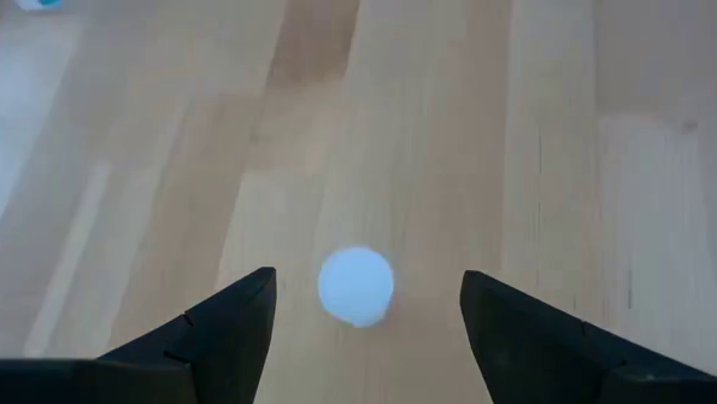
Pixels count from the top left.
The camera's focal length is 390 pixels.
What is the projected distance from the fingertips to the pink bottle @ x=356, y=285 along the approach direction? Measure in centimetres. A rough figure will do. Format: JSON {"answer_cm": 2}
